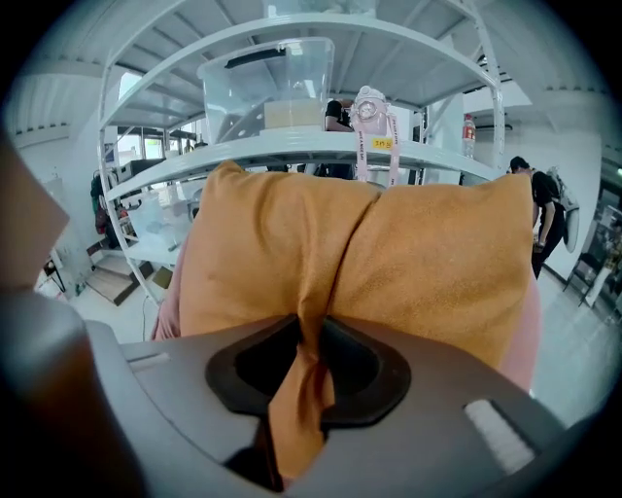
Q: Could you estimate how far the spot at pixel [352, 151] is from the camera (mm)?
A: Depth: 348 millimeters.
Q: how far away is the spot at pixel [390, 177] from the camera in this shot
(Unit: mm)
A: Approximately 369 millimeters.
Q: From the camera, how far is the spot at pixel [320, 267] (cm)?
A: That's 11.1 centimeters.
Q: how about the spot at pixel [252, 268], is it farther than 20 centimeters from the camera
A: No
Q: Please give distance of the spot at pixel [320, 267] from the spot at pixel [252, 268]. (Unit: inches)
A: I get 2.3 inches.
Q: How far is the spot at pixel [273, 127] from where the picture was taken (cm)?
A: Maybe 35.1 centimeters.
